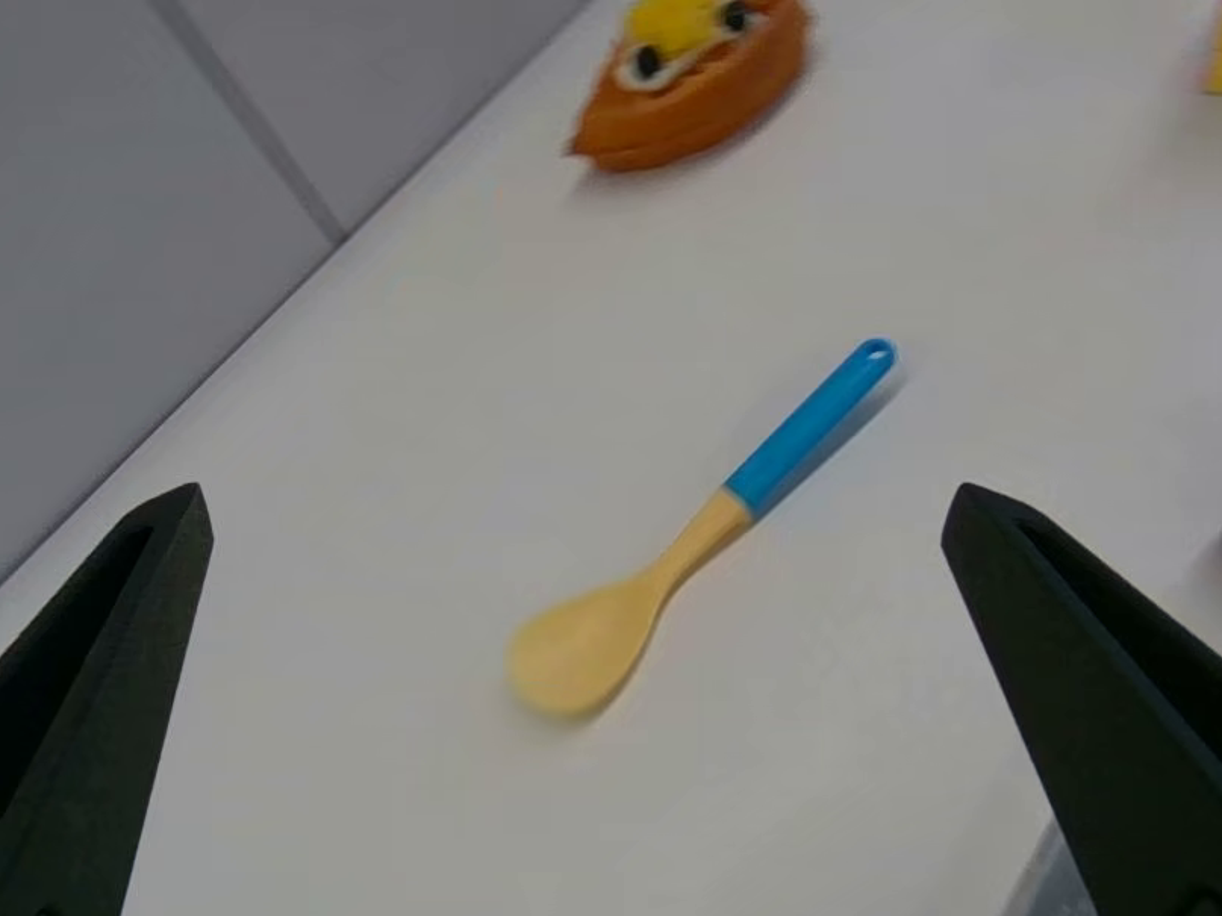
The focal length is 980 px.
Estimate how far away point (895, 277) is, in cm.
37.6
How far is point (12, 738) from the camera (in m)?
0.083
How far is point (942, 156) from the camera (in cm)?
39.1
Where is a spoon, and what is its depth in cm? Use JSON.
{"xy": [691, 532], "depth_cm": 35.5}
